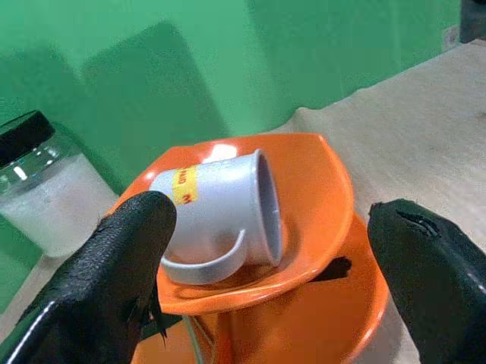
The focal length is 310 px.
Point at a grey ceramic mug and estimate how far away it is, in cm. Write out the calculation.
Location: (221, 208)
Edges: (203, 163), (229, 276)
Span in pixels = √((229 - 203)² + (276 - 163)²) = 116 px
Real span ≈ 7.9 cm
Depth = focal length · real span / span in pixels = 310 · 7.9 / 116 = 21.1 cm
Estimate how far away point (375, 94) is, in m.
0.399
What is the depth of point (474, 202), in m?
0.232
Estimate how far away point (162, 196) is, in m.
0.097
